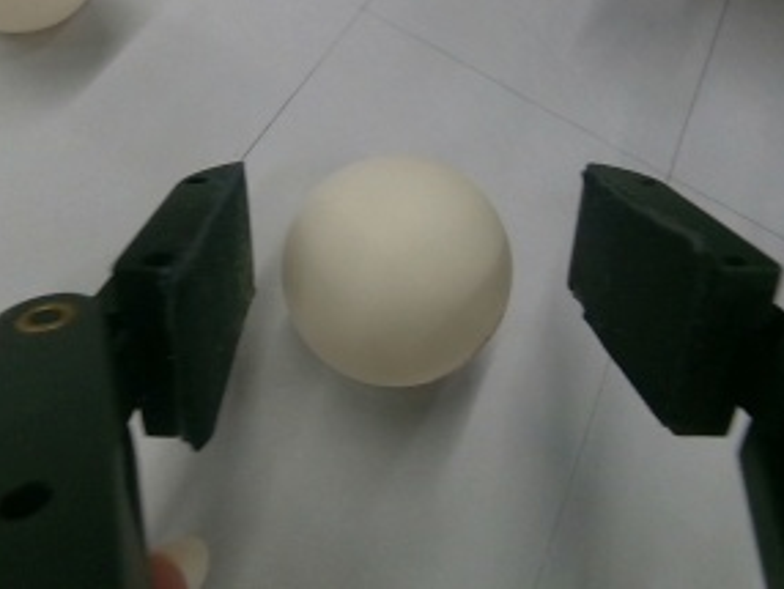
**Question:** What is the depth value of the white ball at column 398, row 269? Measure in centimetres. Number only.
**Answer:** 8.8

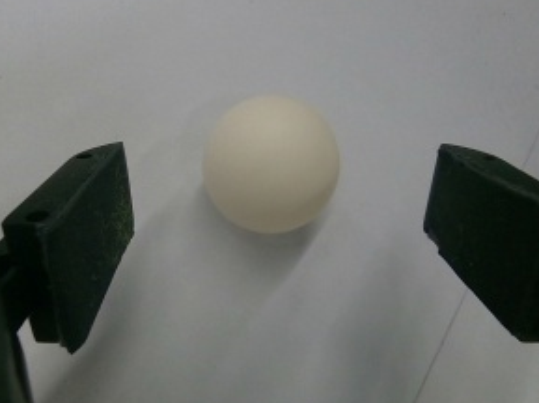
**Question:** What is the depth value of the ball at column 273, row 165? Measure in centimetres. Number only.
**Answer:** 10.3

